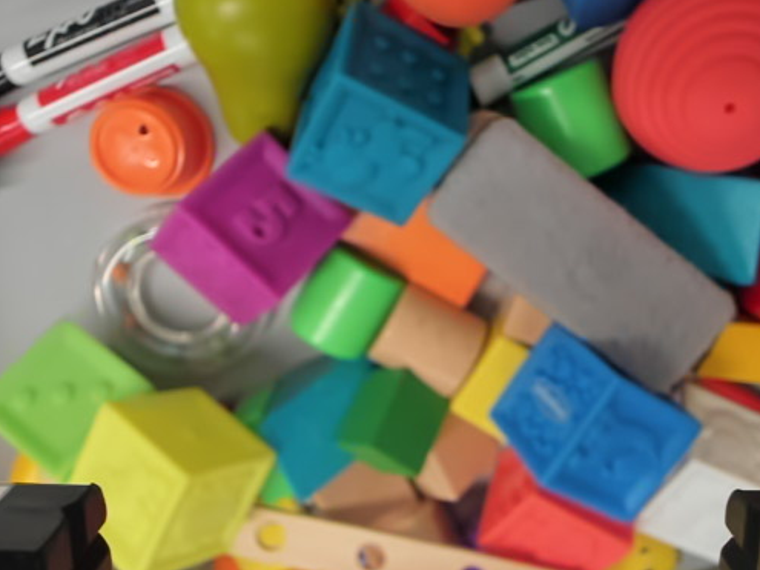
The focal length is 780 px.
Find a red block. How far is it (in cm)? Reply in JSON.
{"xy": [528, 524], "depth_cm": 35.8}
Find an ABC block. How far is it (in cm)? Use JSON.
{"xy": [249, 232], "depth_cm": 31.4}
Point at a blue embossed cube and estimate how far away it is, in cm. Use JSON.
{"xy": [386, 112], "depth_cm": 28.6}
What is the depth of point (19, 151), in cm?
36.4
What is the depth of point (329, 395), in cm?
37.2
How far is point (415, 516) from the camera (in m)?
0.402
